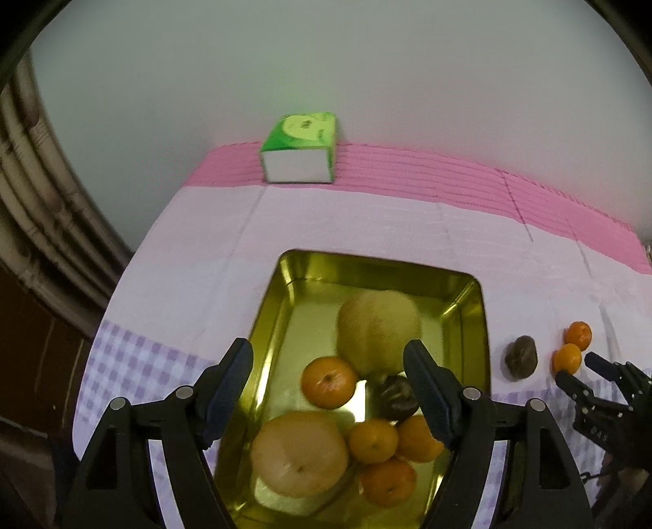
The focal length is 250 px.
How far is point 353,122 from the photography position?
0.365m

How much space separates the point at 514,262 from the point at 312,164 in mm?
293

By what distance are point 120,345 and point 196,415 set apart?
0.786ft

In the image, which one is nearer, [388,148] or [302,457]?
[302,457]

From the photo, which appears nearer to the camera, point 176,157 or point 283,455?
point 283,455

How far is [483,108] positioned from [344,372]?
0.440m

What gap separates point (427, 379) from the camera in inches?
3.25

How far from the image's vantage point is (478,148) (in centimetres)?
34.6

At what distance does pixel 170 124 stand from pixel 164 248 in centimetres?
32.1

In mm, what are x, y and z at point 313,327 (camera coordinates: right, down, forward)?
(-11, 45, 218)

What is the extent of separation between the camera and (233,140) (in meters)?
0.415

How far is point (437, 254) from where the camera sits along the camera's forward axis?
0.261 meters

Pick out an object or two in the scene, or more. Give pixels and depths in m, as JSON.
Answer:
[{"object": "green tissue box", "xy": [299, 152], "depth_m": 0.294}, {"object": "dark fruit", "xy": [397, 397], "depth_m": 0.162}, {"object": "gold-lined tin", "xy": [480, 321], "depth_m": 0.172}]

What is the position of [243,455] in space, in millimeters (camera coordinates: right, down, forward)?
(-66, 143, 154)

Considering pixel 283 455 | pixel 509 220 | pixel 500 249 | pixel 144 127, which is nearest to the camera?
pixel 283 455

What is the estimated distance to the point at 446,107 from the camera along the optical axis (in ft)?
1.000

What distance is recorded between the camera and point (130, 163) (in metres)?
0.462

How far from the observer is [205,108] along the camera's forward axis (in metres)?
0.353
